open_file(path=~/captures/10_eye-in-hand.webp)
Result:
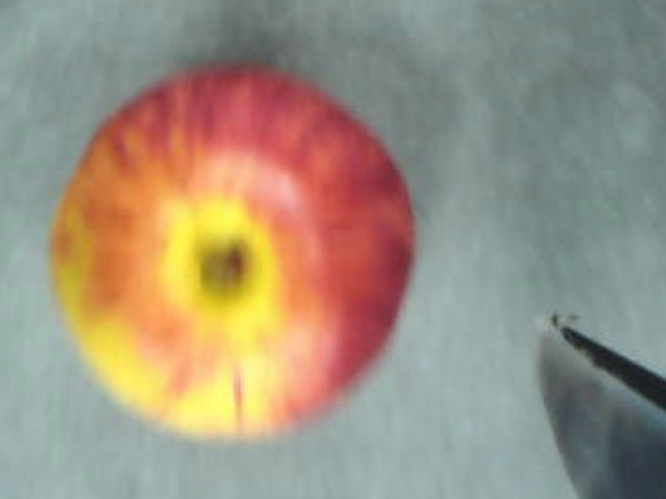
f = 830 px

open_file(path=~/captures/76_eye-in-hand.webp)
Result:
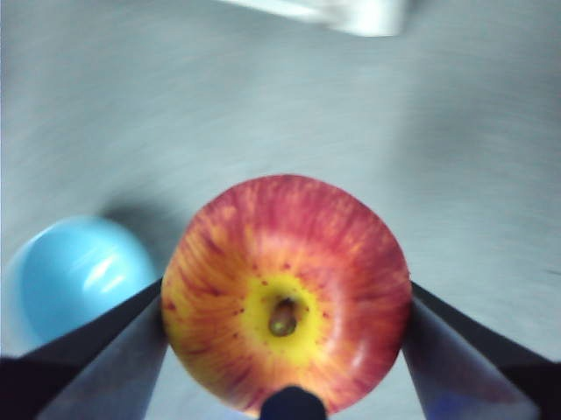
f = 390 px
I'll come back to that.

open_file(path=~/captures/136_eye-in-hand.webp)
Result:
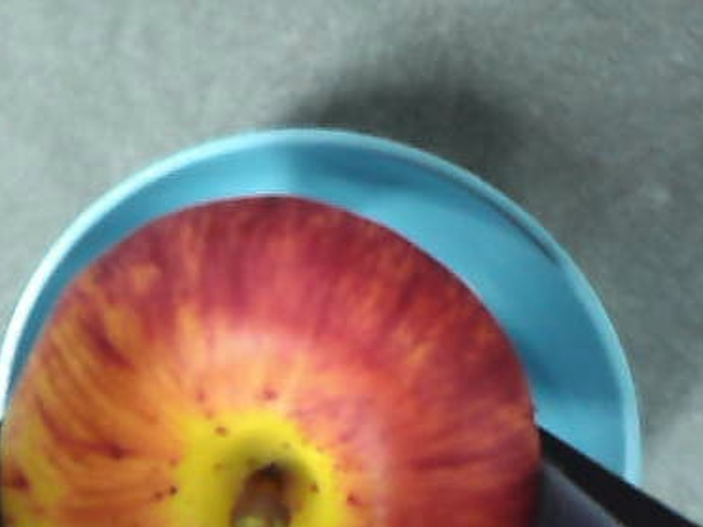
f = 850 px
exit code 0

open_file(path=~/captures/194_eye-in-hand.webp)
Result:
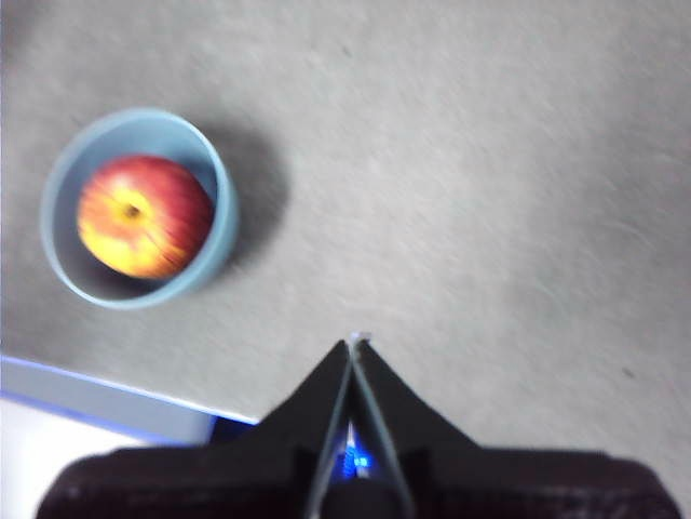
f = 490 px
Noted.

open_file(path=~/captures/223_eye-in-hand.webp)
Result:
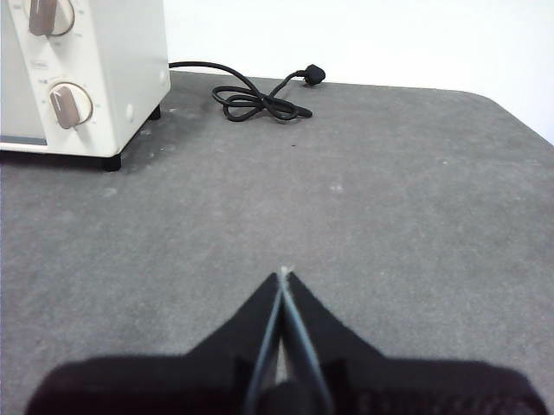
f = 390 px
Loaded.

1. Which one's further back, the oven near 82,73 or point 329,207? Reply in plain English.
Of the two, the oven near 82,73 and point 329,207, the farther is point 329,207.
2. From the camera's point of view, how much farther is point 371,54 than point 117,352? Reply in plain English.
Relative to point 117,352, point 371,54 is further back by 0.474 m.
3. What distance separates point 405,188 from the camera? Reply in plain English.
The distance between the lens and point 405,188 is 0.430 m.
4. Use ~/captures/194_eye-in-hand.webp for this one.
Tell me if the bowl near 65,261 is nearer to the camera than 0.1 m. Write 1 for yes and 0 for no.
0
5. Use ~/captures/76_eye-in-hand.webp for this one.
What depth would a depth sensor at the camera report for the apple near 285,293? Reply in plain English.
In camera coordinates, the apple near 285,293 has a depth of 0.096 m.
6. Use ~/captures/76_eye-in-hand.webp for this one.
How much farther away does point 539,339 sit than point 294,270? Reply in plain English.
From the viewpoint, point 539,339 is farther than point 294,270 by approximately 0.210 m.
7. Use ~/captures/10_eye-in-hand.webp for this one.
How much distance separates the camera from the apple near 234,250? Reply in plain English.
The distance between the camera and the apple near 234,250 comes out to 0.157 m.
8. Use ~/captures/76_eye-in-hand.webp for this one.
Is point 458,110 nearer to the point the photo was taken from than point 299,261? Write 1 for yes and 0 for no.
0
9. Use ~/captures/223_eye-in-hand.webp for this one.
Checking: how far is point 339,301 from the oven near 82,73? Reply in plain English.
The straight-line distance between point 339,301 and the oven near 82,73 is 0.282 m.
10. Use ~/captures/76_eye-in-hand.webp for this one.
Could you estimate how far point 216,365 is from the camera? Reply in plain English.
Measured from the camera, point 216,365 is 0.098 m away.
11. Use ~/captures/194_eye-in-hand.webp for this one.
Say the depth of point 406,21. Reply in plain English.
Along the camera's viewing axis, point 406,21 is 0.348 m out.
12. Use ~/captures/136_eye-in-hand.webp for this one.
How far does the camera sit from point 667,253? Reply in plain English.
The range from the camera to point 667,253 is 0.210 m.
